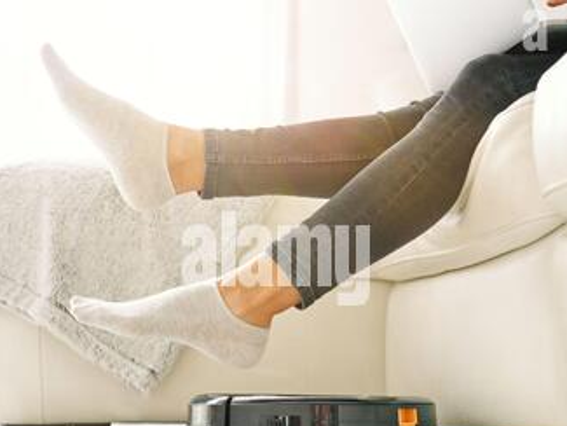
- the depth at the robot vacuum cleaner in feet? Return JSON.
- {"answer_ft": 6.4}
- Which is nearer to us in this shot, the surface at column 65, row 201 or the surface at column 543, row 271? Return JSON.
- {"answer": "surface at column 543, row 271"}
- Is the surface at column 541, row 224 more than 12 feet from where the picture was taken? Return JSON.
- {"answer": false}
